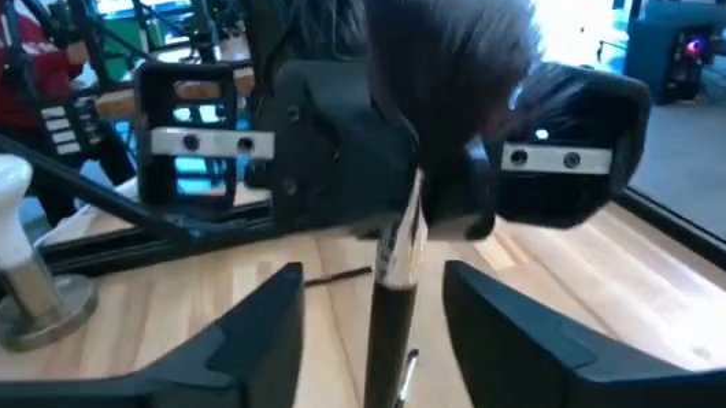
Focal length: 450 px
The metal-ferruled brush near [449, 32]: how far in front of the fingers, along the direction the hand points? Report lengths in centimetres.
1.8
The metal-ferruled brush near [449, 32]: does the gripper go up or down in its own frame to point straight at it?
up
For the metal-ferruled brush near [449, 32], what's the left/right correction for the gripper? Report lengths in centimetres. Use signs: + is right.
+1.6
